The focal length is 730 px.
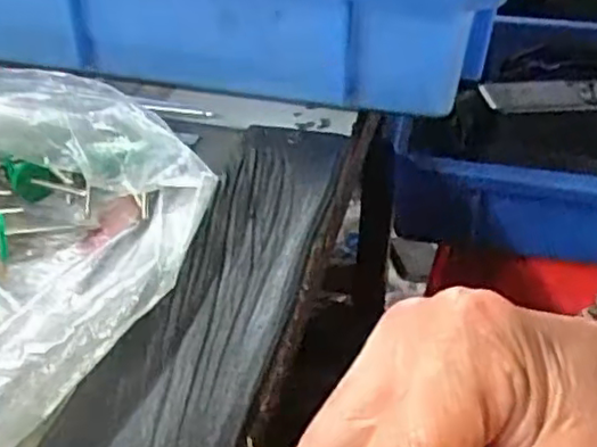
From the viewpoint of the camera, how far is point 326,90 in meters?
0.376

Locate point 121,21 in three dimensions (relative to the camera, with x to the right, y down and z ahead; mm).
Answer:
(-95, -108, 383)

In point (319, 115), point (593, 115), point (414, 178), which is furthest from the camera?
point (593, 115)

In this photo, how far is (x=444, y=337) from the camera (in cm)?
16.5

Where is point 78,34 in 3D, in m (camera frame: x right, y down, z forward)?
(-0.123, -0.106, 0.400)

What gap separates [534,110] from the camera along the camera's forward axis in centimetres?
57.4

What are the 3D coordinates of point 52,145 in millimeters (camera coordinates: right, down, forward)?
(-103, -33, 300)

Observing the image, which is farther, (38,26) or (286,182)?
(38,26)

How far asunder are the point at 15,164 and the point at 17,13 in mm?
150

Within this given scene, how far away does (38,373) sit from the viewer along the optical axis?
0.184 metres

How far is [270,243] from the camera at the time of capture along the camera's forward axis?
0.270 metres

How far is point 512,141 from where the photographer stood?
0.579 m

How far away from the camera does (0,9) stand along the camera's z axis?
409 mm

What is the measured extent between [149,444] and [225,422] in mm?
21

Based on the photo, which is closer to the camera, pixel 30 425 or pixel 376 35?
pixel 30 425

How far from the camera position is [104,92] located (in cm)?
30.5

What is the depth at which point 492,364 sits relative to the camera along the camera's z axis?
0.529ft

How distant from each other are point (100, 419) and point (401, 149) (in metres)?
0.326

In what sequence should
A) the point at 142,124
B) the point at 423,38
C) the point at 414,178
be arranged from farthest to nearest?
the point at 414,178
the point at 423,38
the point at 142,124

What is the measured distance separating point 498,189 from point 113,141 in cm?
26.0

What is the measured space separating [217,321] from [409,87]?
0.179 metres

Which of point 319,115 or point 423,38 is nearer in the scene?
point 423,38
